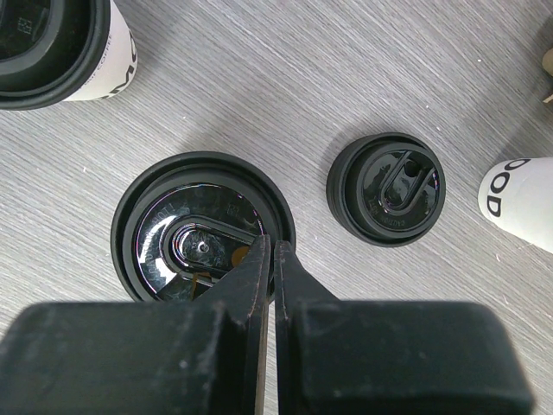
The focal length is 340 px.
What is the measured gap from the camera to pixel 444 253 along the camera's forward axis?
0.316 metres

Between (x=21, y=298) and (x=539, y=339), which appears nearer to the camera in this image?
(x=21, y=298)

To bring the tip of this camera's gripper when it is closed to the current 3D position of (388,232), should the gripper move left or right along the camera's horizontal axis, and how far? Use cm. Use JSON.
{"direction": "right", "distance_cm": 8.4}

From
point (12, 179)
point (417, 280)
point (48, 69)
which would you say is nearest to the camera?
point (48, 69)

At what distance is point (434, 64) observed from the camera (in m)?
0.277

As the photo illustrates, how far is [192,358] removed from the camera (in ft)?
0.104

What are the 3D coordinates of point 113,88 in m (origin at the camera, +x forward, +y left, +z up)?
(0.216, 0.106, 0.076)

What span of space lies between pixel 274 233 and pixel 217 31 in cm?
17.7

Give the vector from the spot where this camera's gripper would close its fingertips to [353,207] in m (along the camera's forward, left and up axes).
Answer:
(0.100, -0.059, 0.018)

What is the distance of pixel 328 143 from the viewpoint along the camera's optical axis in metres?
0.278

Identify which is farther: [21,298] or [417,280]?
[417,280]

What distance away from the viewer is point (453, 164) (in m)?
0.298

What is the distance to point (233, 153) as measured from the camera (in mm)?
269

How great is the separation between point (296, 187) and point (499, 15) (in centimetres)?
21.9

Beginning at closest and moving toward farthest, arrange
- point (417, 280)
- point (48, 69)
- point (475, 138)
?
point (48, 69), point (475, 138), point (417, 280)

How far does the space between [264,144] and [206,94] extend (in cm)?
5.9

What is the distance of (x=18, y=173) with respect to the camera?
0.249 metres

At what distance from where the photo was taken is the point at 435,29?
0.271 metres

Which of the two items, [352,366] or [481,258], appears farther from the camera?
[481,258]

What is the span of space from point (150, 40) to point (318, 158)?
0.154 meters

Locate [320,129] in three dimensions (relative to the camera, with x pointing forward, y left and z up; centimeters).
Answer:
(27.5, -3.5, 6.3)

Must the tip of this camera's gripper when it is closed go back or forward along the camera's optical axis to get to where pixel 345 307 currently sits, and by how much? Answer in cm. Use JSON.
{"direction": "back", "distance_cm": 11.5}

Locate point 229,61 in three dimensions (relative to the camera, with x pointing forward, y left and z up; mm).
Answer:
(254, 37, 109)

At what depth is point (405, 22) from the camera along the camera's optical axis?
0.266 metres

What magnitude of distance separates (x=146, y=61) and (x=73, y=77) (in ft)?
0.372

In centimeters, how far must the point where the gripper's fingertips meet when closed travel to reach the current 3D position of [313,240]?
14.9

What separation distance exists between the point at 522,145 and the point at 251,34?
10.17 inches
